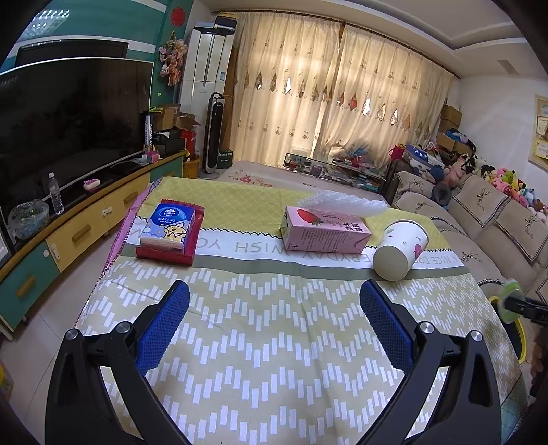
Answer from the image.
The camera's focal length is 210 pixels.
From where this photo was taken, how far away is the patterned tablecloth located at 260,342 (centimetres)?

15.8

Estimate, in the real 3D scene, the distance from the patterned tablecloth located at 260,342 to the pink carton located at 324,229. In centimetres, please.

15.2

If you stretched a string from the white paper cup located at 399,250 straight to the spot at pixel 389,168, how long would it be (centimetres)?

252.8

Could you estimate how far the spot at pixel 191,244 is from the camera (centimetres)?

22.9

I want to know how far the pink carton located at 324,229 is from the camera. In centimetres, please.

25.2

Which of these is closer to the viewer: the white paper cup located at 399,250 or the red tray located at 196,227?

white paper cup

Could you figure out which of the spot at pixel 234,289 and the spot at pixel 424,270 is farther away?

spot at pixel 424,270

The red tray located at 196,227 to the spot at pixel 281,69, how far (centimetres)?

271.1

